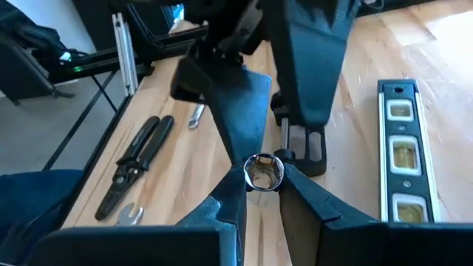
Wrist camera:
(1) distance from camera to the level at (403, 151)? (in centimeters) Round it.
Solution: 22 centimeters
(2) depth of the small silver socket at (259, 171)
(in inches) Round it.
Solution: 4 inches
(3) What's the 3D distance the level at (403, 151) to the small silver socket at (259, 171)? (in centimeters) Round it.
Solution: 19 centimeters
